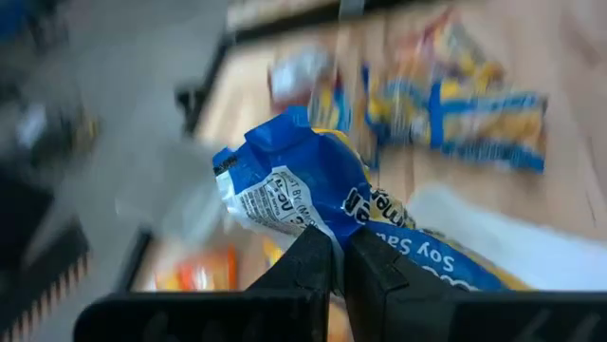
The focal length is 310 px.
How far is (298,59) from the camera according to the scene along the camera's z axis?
548 mm

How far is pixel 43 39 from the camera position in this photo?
14.318 ft

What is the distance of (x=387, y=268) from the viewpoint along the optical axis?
0.220 feet

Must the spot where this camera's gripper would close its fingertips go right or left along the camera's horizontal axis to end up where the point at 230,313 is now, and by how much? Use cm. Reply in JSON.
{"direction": "left", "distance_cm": 1.9}

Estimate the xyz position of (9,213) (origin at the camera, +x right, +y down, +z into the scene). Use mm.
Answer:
(-1981, 262, 2037)

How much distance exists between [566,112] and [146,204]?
1.935ft

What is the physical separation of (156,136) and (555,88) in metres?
2.418

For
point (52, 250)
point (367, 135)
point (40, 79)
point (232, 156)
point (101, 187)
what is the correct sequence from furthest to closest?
point (40, 79)
point (101, 187)
point (52, 250)
point (367, 135)
point (232, 156)

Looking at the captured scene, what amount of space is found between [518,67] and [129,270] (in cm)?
63.6

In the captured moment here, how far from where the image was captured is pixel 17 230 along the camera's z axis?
2.054 metres

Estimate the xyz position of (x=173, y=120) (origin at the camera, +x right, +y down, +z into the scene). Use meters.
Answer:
(-1.018, -0.411, 2.343)

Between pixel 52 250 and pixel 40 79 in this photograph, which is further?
pixel 40 79

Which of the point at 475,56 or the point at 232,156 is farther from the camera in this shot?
the point at 475,56

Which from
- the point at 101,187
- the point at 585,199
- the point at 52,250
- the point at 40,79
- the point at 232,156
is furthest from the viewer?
the point at 40,79

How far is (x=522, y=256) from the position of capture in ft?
0.980

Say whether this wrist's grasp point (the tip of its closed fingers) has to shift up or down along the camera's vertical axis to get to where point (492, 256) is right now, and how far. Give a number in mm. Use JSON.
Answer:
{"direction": "down", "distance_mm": 65}

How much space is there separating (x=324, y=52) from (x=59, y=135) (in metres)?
3.285

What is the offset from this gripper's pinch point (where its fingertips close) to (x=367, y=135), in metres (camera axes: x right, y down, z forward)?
(0.072, -0.070, 0.301)

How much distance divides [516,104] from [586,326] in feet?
1.208

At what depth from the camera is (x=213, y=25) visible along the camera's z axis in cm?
300.4

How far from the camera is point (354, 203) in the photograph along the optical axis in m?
0.093

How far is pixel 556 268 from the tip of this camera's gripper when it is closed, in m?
0.291

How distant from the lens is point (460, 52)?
431 millimetres

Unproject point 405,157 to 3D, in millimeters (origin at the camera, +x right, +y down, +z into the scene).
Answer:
(132, -22, 407)

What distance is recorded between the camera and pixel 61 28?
4682 mm

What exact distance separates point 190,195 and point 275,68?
0.900ft
